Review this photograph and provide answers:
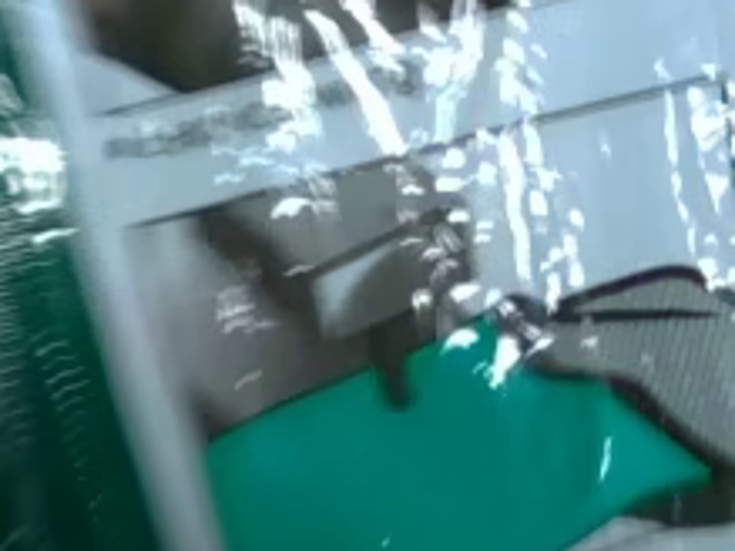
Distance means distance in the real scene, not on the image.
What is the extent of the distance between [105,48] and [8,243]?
0.064ft

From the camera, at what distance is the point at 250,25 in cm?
9.2

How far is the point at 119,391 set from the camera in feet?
0.322

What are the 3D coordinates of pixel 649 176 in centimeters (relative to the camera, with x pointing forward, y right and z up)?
(9.4, 2.4, 0.8)

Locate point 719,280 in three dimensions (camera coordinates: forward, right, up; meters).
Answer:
(0.095, 0.030, -0.001)

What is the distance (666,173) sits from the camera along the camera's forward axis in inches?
3.70

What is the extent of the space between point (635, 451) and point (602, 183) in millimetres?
24

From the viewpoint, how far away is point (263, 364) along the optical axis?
96 mm

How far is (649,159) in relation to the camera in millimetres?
94

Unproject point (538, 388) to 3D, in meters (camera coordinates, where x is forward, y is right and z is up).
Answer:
(0.096, 0.015, -0.010)

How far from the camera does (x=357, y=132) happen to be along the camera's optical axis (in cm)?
9.3

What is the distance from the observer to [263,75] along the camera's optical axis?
0.093m

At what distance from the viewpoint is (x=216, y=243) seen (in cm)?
9.5

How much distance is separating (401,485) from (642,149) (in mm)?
36

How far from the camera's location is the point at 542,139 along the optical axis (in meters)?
0.093

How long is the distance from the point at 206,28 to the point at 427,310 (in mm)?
30
